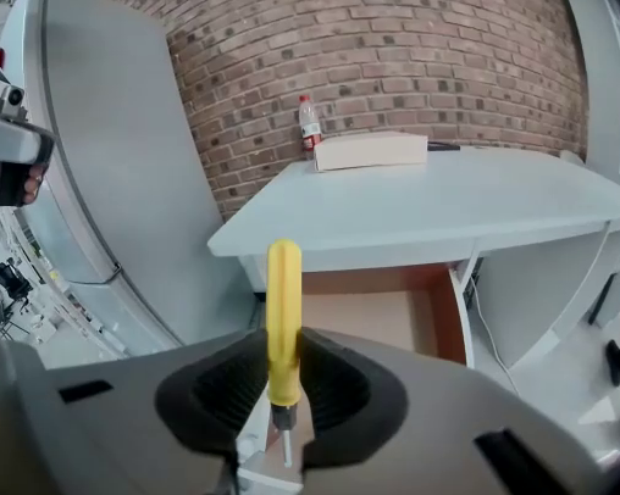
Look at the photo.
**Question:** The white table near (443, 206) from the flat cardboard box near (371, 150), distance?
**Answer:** around 0.230 m

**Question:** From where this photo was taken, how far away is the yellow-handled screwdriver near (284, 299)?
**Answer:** around 0.104 m

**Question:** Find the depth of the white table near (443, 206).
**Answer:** around 0.190 m

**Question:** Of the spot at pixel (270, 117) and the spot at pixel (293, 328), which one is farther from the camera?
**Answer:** the spot at pixel (270, 117)

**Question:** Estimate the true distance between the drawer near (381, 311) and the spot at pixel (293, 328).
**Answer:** around 0.296 m

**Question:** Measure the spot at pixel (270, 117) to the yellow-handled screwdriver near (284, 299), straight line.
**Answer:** around 0.729 m

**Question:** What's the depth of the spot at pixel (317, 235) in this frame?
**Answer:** around 0.179 m

